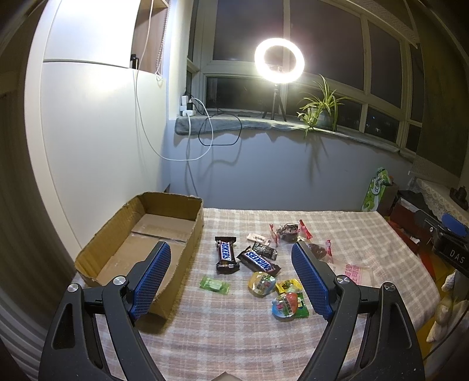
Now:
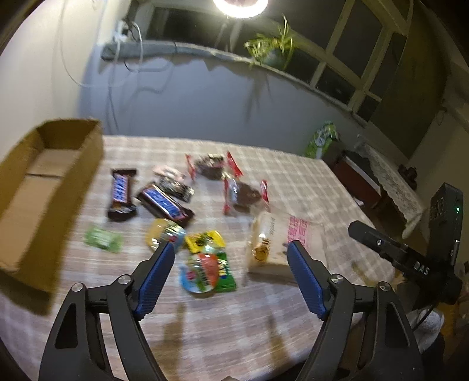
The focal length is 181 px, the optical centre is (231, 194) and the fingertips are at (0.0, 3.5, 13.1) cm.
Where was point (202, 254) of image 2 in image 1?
[287, 293]
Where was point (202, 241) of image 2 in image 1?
[286, 286]
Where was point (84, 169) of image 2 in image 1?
[195, 236]
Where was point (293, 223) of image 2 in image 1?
[348, 269]
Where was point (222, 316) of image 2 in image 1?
[298, 334]
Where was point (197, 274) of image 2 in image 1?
[283, 305]
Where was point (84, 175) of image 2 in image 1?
[194, 240]
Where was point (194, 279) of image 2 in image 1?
[281, 309]
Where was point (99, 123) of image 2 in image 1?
[201, 199]
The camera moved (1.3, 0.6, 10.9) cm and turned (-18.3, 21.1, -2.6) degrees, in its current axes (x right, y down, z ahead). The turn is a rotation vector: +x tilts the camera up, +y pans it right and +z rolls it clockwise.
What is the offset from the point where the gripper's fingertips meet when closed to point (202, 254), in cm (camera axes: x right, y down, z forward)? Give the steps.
Same point in image 1: (287, 293)
Lens distortion: too large to triangulate
Depth by eye ≈ 17.9 cm
Right of the camera ≈ -2.9 cm
Down from the camera ≈ 6.2 cm
Offset = (right, down, depth) - fingertips = (-2.9, 6.2, 17.9) - (0.0, 3.5, 13.1) = (-2.9, 2.7, 4.8) cm
Would the fingertips close on that exact spot? no
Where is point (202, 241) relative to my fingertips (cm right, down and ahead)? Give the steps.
Same point in image 1: (286, 286)
Lens distortion: too large to triangulate
Depth by eye ≈ 20.3 cm
Right of the camera ≈ -3.3 cm
Down from the camera ≈ 5.5 cm
Offset = (right, down, depth) - fingertips = (-3.3, 5.5, 20.3) - (0.0, 3.5, 13.1) = (-3.3, 2.0, 7.2) cm
Would the fingertips close on that exact spot? no
